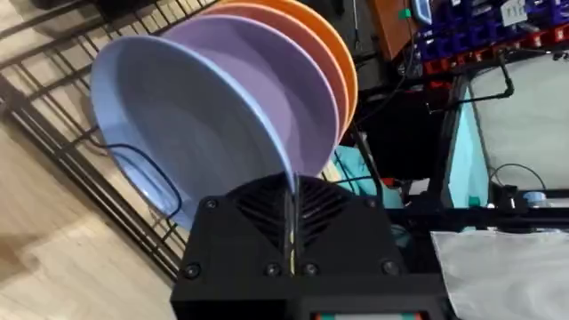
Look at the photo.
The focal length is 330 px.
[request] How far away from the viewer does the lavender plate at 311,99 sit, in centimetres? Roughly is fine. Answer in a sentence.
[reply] In this image, the depth of the lavender plate at 311,99 is roughly 27cm.
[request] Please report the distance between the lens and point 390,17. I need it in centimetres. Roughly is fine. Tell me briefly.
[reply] Point 390,17 sits 144cm from the camera.
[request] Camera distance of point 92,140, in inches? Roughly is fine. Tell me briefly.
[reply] The camera is separated from point 92,140 by 10in.
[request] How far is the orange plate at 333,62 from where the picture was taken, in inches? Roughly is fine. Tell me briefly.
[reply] The orange plate at 333,62 is at a depth of 10in.
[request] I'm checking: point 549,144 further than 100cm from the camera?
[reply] Yes
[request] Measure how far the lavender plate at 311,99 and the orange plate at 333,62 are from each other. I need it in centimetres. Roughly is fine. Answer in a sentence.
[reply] A straight line from the lavender plate at 311,99 to the orange plate at 333,62 would be 3cm long.
